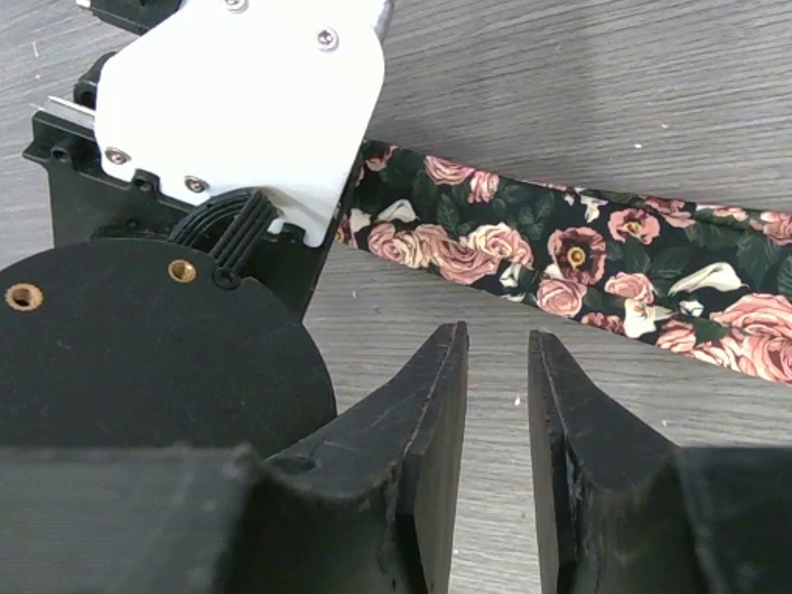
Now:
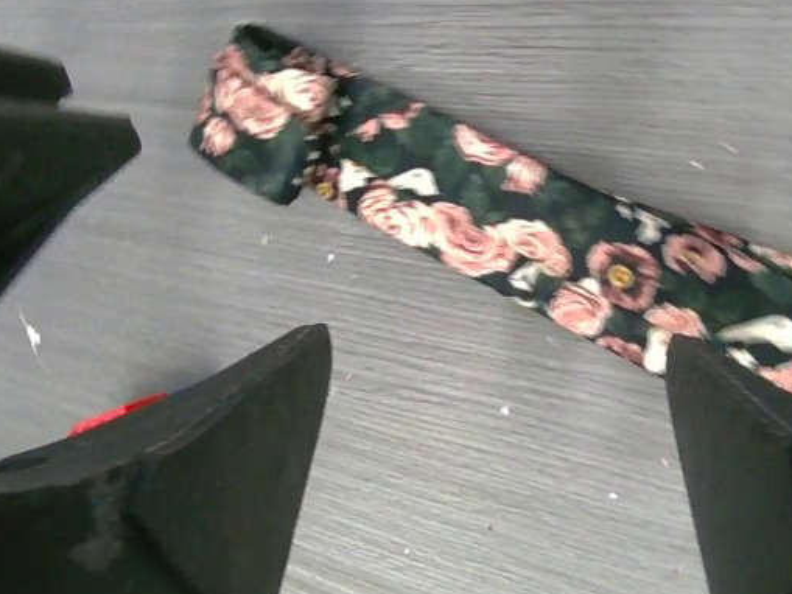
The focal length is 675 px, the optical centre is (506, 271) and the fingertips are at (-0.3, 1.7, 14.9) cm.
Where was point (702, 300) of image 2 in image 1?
[647, 262]
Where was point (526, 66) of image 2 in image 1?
[485, 95]
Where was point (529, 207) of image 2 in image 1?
[491, 213]
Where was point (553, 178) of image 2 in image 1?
[505, 183]
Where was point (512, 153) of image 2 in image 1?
[470, 170]
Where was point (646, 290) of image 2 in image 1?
[599, 264]
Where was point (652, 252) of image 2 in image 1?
[598, 229]
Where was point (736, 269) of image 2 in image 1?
[670, 228]
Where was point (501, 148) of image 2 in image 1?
[461, 168]
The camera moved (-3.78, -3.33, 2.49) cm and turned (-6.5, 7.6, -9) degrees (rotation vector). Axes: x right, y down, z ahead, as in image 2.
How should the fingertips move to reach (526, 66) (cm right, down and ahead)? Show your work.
Same point in image 1: (485, 95)
Lens distortion: small
Without the rotation = (485, 95) rotated by (6.5, -7.6, 9) degrees = (428, 0)
Parallax in x = 428 − 526 = -98 px
Pixels from centre = 428 − 506 = -78 px
Depth = (focal length × move right − pixels from centre × move ahead) ÷ parallax = (675 × (-3.78) − (-78) × 2.49) ÷ (-98) = (-2551.5 − (-194.22)) ÷ (-98) = -2357.28 ÷ (-98) = 24.1 cm
Right of the camera = (x − centre x) × depth ÷ focal length = (526 − 506) × 24.1 ÷ 675 = 0.7 cm
Down from the camera = (y − centre y) × depth ÷ focal length = (66 − 271) × 24.1 ÷ 675 = -7.3 cm
Offset = (right, down, depth) − fingertips = (0.7, -7.3, 24.1) − (-0.3, 1.7, 14.9) = (1.0, -9.0, 9.2) cm
Between the fingers? no
